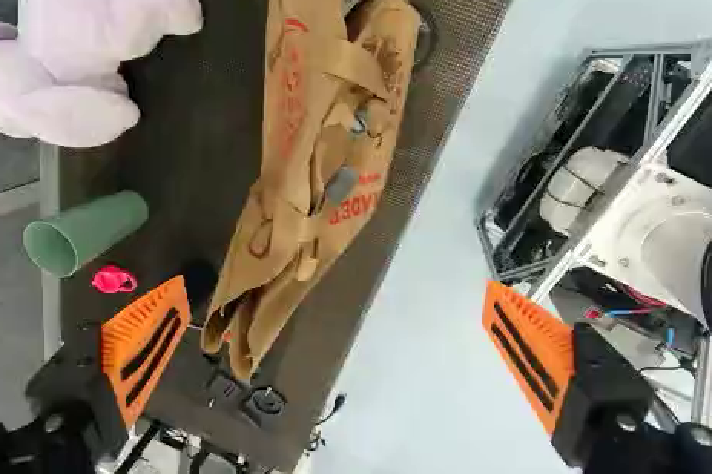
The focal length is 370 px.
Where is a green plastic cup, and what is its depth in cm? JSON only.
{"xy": [85, 233], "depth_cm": 52.4}
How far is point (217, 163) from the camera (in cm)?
59.2
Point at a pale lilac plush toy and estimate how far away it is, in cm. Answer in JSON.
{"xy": [77, 34], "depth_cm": 43.0}
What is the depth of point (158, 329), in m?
0.148
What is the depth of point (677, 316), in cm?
70.2
